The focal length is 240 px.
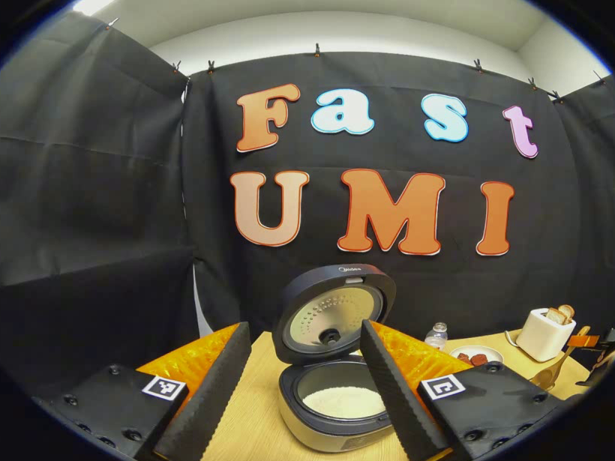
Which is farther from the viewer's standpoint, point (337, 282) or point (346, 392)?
point (346, 392)

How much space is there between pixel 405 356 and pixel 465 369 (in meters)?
0.034

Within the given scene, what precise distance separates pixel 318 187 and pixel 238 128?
43.3 centimetres

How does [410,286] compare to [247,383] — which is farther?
[410,286]

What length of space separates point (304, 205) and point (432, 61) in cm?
92.5

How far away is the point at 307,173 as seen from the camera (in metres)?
0.802

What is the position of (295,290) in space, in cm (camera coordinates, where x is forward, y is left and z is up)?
(33.9, 1.8, -9.9)

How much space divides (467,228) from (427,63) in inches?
31.55

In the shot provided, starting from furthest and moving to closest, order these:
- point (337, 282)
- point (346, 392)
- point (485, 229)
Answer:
point (485, 229), point (346, 392), point (337, 282)

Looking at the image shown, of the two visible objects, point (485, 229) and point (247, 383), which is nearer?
point (247, 383)

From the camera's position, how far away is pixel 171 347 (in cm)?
74.6

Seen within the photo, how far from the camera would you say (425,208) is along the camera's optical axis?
0.738 m

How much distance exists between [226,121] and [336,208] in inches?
23.87

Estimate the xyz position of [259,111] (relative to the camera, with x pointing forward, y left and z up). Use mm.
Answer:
(824, 185, 533)

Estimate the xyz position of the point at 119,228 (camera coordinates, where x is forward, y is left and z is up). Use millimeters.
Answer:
(588, 591, 3)

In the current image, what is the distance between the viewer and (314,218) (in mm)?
811

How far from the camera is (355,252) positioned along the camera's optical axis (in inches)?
31.27

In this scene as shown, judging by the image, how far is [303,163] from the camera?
0.805 meters

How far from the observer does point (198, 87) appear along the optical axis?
0.872 meters

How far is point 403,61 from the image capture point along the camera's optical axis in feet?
2.314

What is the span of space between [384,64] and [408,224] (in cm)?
75.1

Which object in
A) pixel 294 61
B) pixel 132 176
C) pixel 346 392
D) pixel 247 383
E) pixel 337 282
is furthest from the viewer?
pixel 294 61

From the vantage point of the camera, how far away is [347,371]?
1.399 ft
